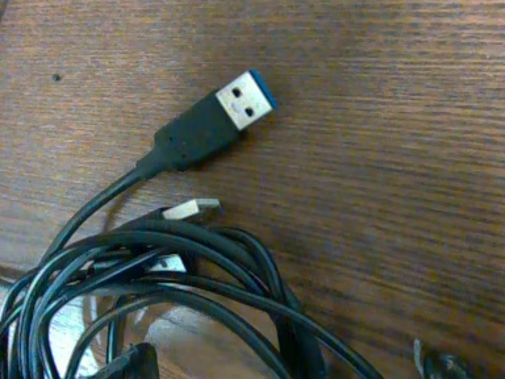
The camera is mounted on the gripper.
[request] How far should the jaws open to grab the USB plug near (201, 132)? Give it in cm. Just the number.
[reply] 1.5
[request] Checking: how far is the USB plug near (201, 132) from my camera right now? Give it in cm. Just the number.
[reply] 12.3
